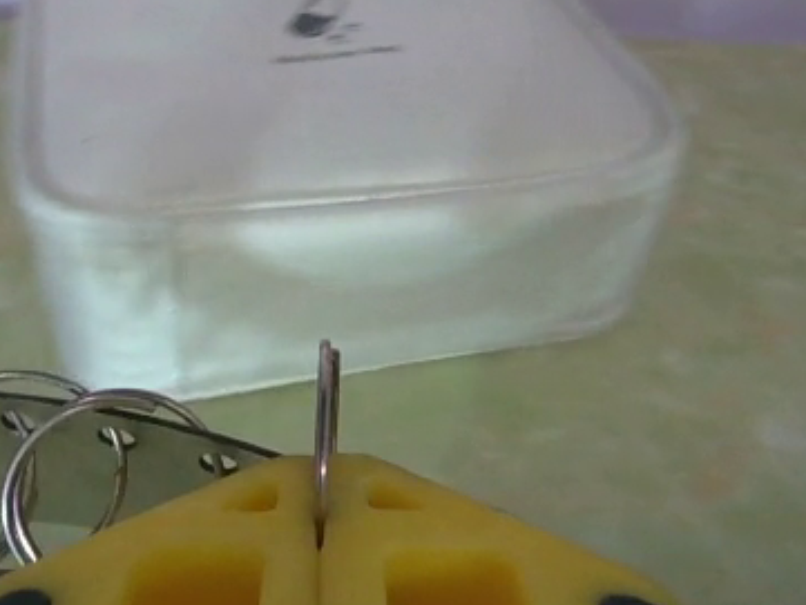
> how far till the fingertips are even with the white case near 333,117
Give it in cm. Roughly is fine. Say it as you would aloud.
Twenty-three centimetres.
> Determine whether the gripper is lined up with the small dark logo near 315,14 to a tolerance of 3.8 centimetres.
No.
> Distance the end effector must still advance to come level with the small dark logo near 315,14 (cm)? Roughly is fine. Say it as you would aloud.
Thirty centimetres.
